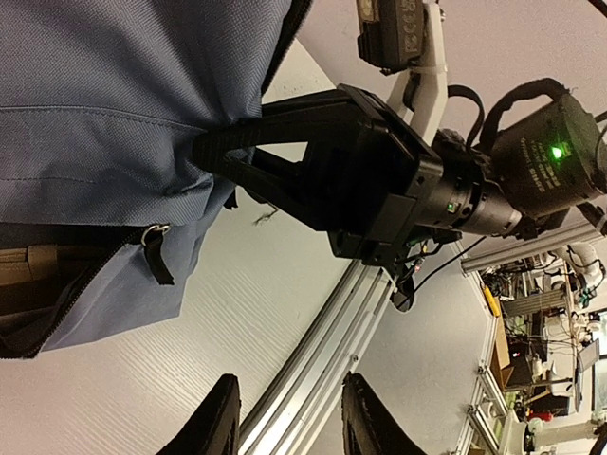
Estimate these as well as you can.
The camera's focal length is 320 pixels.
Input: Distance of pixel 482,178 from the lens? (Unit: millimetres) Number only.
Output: 162
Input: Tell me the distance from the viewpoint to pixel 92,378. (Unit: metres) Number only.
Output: 0.24
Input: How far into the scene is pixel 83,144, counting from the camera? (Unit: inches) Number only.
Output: 5
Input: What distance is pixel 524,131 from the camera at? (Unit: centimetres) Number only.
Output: 14
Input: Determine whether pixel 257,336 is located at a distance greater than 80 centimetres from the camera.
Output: no
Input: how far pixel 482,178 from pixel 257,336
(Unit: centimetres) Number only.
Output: 31
